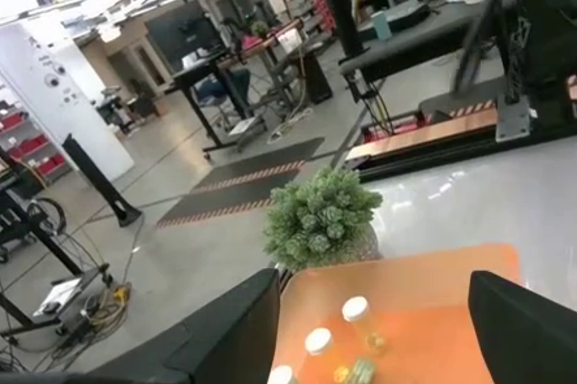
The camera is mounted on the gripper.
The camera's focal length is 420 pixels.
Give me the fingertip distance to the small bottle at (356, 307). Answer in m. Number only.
0.315
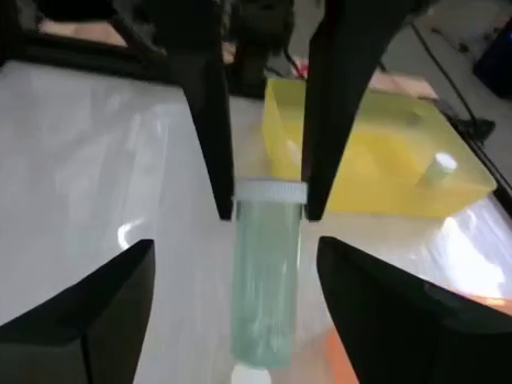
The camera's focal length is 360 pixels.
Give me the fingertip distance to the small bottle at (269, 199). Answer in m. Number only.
0.025
